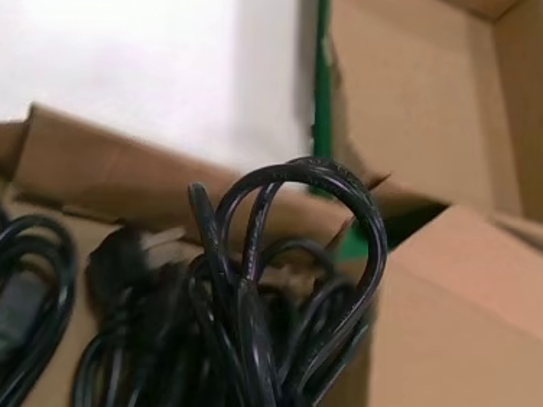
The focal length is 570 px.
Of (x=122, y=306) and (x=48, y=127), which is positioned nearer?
(x=48, y=127)

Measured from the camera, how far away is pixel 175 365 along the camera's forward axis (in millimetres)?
264

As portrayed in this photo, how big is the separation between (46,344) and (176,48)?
0.694 ft

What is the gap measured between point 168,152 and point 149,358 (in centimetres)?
9.9

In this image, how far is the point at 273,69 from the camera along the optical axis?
40.1cm

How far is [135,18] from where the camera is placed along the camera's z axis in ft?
1.202

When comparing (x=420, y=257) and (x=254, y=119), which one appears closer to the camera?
(x=420, y=257)

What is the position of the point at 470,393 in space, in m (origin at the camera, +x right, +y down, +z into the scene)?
(0.115, 0.111, 0.338)

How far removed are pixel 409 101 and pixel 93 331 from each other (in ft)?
0.957

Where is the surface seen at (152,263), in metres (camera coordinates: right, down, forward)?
(-0.061, 0.031, 0.285)

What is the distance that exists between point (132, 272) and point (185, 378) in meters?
0.059

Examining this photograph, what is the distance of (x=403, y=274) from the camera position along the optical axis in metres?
0.331

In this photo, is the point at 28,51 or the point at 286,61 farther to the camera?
the point at 286,61

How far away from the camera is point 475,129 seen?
46.9 centimetres

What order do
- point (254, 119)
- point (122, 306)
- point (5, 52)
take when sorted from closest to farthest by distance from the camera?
point (122, 306)
point (5, 52)
point (254, 119)

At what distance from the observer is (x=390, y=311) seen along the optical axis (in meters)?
0.316

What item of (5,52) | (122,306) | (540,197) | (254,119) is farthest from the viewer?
(540,197)

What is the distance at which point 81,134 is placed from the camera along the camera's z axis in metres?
0.257

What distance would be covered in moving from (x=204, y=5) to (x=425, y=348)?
0.879 feet

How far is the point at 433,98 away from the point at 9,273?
0.342m

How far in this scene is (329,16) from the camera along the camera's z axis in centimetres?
37.6

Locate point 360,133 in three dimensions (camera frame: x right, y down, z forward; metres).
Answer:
(0.061, -0.049, 0.405)

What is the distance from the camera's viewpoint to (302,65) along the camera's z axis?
415 mm
